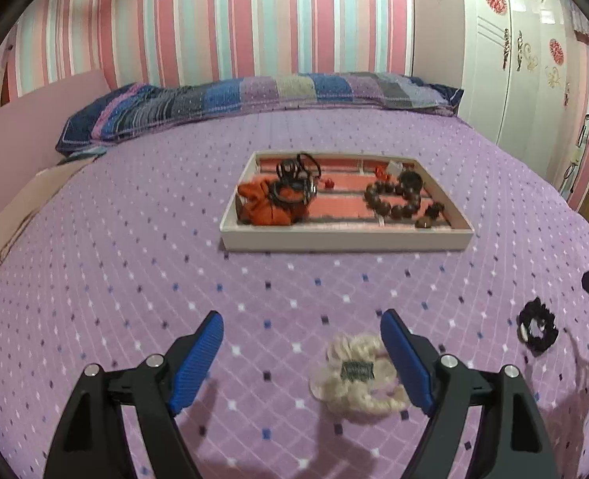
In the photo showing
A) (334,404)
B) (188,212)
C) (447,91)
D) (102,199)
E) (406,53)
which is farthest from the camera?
(406,53)

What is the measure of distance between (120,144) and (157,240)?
36.83 inches

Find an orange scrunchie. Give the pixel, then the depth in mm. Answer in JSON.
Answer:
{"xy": [266, 208], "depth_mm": 317}

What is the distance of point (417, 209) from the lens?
13.38 inches

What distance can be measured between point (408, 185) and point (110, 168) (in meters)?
0.865

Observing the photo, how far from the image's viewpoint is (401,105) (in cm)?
96.8

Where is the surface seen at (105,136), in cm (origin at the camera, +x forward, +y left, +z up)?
(87.6, 97.2, 53.1)

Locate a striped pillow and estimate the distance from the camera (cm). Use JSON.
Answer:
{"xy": [260, 97], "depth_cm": 90.9}

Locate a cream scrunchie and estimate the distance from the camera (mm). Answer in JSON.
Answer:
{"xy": [357, 375], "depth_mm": 158}

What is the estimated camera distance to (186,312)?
22.6cm

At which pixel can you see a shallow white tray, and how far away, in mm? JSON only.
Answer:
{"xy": [345, 239], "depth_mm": 276}

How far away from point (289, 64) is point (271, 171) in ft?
4.411

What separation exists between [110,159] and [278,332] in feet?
3.109

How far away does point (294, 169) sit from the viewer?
0.386 meters

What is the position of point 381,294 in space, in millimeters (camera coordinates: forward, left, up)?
(238, -91, -58)

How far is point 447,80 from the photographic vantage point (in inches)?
38.37

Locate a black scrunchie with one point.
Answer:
(536, 331)

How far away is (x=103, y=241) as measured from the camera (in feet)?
1.072

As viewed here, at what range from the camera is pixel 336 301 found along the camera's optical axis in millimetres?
235

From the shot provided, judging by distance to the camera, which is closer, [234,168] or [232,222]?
[232,222]

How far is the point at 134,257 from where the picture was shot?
0.966 ft

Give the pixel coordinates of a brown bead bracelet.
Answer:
(394,196)

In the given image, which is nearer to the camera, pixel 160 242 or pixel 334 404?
pixel 334 404
